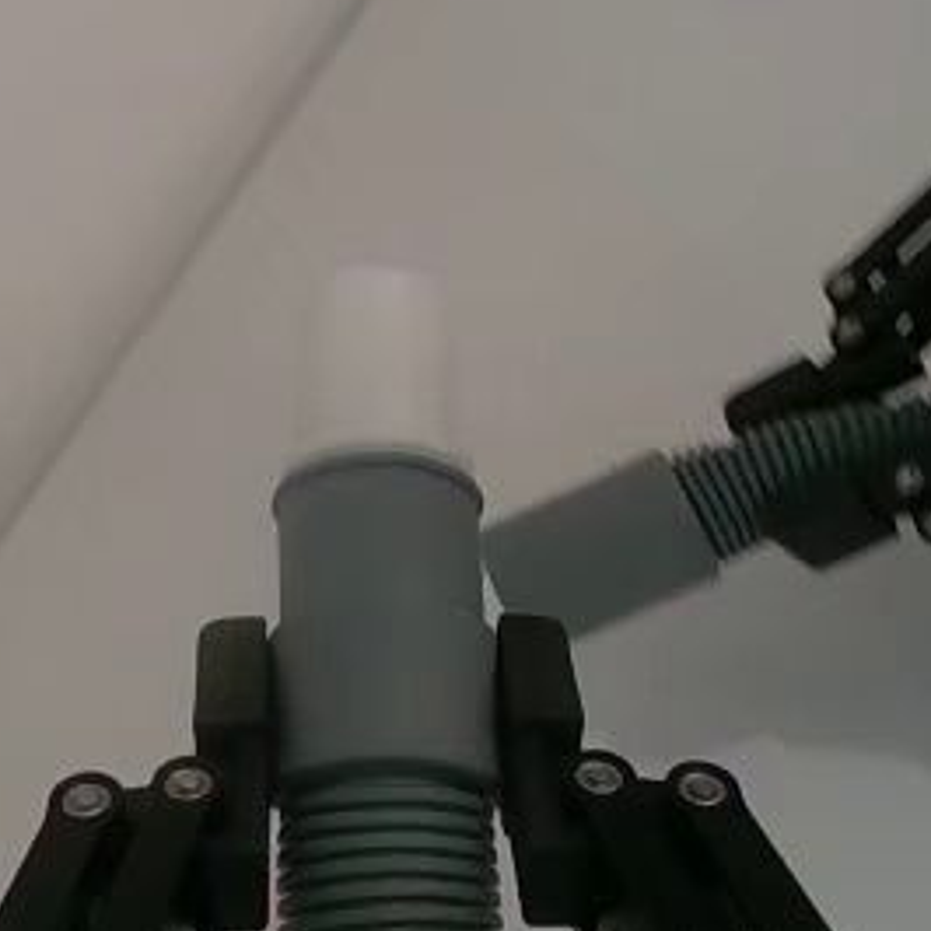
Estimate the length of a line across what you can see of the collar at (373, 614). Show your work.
True size ≈ 2.3 cm
Edge pixels: (280, 617), (483, 612)
Apparent size = √((483 − 280)² + (617 − 612)²) = 203 px
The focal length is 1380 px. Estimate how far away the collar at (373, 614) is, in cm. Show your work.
Depth = focal length × true size ÷ apparent size = 1380 × 2.3 ÷ 203 = 15.6 cm
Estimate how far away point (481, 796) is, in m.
0.146
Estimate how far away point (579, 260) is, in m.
0.374
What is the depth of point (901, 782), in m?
0.259
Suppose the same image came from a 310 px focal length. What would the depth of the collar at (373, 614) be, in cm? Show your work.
Depth = focal length × true size ÷ apparent size = 310 × 2.3 ÷ 203 = 3.5 cm
